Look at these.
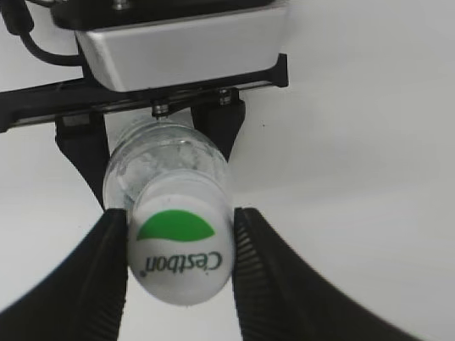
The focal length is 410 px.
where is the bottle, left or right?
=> Left.
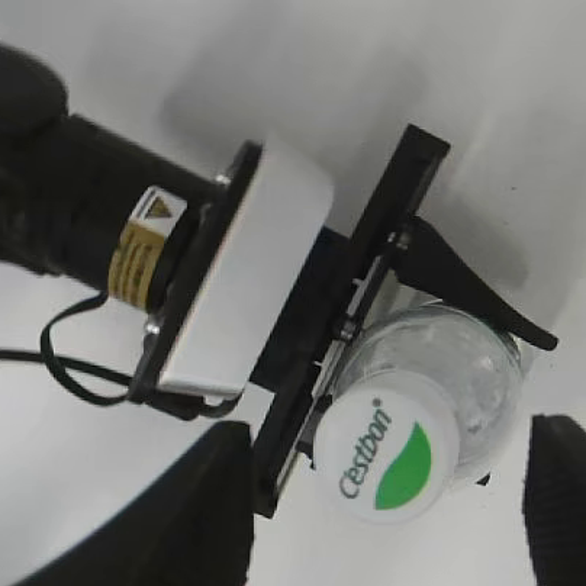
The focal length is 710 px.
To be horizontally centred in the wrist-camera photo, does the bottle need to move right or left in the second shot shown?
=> Left.
